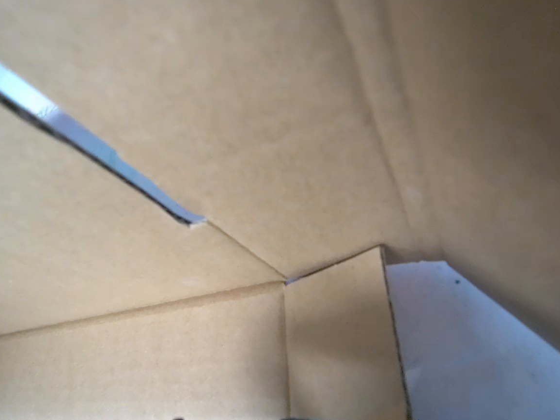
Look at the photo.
What is the true 3D distance from the surface at (136, 384) to the surface at (43, 232)? [cm] No need to be exact. Reply in plain English.
=> approx 9 centimeters
distance from camera to the surface at (43, 232)? [cm] No need to be exact. Reply in plain English.
=> Its depth is about 10 centimeters.
Tell me which of the surface at (271, 265) and the surface at (136, 384) is more distant from the lens. Reply in plain English.
=> The surface at (136, 384) is the more distant one.
Tell me the distance from the viewpoint to the surface at (516, 346). [cm] No need to be exact. Reply in plain English.
=> The camera is 9 centimeters from the surface at (516, 346).
Please report the distance between the lens and the surface at (77, 219). [cm] No need to be exact. Reply in plain English.
=> Around 9 centimeters.
The surface at (550, 388) is how far from the camera? [cm] No need to be exact. Reply in plain English.
=> Around 9 centimeters.
the depth at the surface at (65, 272)? [cm] No need to be exact. Reply in plain English.
=> The camera is 12 centimeters from the surface at (65, 272).
